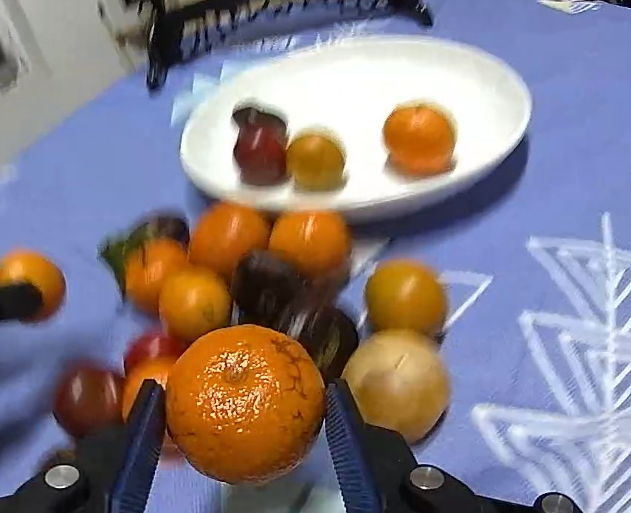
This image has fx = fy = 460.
Measured in 3D, the distance from the spot at pixel x=184, y=431 to the spot at pixel x=404, y=227 is 7 in.
Along the camera's viewing axis, the spot at pixel x=460, y=100 is 13 in out.
From the look of it, the spot at pixel x=184, y=431 is 4 in from the camera.
The distance from the camera to the spot at pixel x=511, y=85 comes out to 12 in.
The spot at pixel x=280, y=293 lies at roughly 8 in from the camera.
Measured from the camera, the farther of the spot at pixel x=404, y=227 and the spot at pixel x=562, y=49 is the spot at pixel x=562, y=49.
In the real scene, the spot at pixel x=280, y=293 and the spot at pixel x=275, y=91 are separated by 10 in, point to point.
From where the picture was taken, the spot at pixel x=275, y=91 is about 16 in away.
